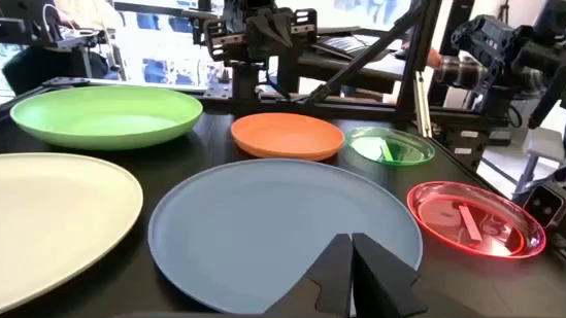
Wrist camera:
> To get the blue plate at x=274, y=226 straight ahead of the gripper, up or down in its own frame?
Down
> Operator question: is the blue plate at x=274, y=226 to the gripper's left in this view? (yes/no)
Yes
